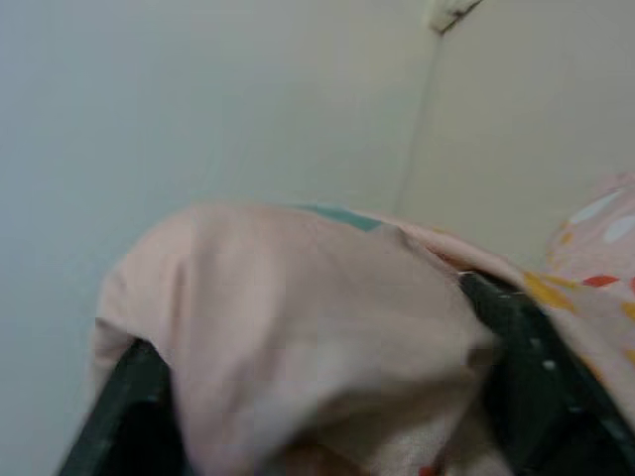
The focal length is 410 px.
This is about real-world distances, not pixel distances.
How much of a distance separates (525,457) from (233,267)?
0.06 m

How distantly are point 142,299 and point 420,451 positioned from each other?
54 mm

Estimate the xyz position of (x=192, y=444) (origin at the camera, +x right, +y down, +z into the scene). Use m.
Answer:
(-0.020, 0.033, 0.063)

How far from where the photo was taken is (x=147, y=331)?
0.211 ft

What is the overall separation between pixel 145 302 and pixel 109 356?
1.7 centimetres

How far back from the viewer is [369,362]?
66 mm

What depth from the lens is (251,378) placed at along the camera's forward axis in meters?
0.06

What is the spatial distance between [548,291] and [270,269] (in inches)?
2.58

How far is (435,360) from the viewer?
7.2 cm

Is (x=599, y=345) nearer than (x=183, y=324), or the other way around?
(x=183, y=324)

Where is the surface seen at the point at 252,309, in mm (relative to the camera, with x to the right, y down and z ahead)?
(-11, 11, 63)

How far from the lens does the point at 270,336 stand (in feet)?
0.21

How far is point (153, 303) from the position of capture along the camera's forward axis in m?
0.06

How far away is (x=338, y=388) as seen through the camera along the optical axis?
2.45 inches

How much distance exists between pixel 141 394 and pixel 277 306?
24mm

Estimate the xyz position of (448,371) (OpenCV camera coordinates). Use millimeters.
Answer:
(23, 24, 73)

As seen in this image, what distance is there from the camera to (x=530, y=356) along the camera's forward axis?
0.233ft

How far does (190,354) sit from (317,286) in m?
0.02

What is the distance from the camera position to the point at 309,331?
0.07 meters
